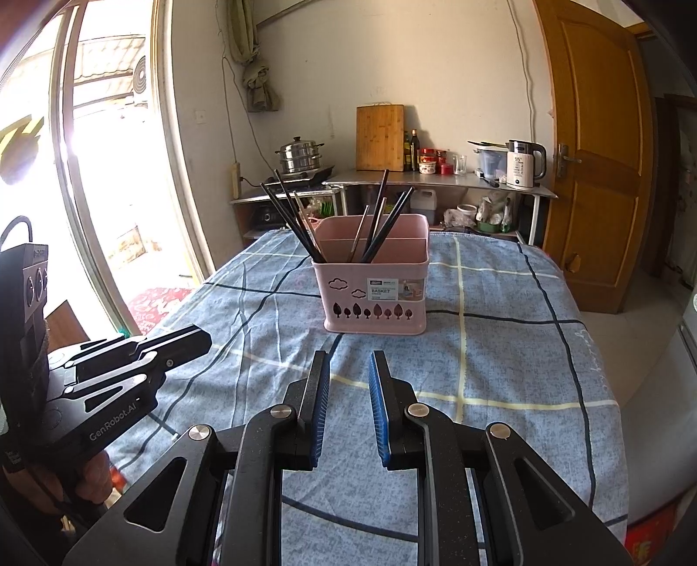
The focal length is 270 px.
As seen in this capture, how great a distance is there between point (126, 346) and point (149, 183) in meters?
3.05

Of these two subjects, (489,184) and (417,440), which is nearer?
(417,440)

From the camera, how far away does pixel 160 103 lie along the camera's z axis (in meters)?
0.91

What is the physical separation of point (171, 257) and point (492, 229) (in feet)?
8.97

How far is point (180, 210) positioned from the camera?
1.28m

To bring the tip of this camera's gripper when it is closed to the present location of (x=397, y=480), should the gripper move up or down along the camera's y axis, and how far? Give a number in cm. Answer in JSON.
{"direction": "down", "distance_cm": 13.3}

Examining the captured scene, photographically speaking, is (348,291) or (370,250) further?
(348,291)

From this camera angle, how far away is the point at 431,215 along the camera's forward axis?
5.004ft

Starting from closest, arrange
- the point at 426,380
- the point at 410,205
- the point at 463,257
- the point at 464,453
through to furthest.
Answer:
the point at 464,453
the point at 426,380
the point at 463,257
the point at 410,205

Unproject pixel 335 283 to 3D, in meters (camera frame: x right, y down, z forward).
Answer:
(-0.015, -0.011, 0.343)

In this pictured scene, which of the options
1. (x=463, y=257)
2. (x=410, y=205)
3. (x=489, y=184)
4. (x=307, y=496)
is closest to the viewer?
(x=307, y=496)

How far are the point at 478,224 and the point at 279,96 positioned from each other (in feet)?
5.28

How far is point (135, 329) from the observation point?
3.438 feet

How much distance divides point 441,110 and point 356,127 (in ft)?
1.82

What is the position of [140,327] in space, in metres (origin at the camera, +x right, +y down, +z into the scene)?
(-1.553, 0.267, 1.568)

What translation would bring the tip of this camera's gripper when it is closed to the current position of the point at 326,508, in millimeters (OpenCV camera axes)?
(-20, 154, 49)

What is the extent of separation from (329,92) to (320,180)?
65.2 cm

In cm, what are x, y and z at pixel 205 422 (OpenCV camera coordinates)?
(-16.8, 15.6, 25.9)

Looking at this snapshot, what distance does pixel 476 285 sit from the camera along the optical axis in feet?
1.42

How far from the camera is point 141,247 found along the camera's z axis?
319.4cm

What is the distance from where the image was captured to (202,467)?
52mm

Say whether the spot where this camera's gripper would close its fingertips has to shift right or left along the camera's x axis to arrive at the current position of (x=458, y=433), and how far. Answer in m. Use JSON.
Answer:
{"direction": "right", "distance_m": 0.034}

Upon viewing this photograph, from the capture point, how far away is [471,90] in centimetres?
112.4

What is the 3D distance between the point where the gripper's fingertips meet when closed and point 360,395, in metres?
0.17

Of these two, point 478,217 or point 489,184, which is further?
point 478,217

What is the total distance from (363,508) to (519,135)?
1.82 metres

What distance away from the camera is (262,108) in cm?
149.3
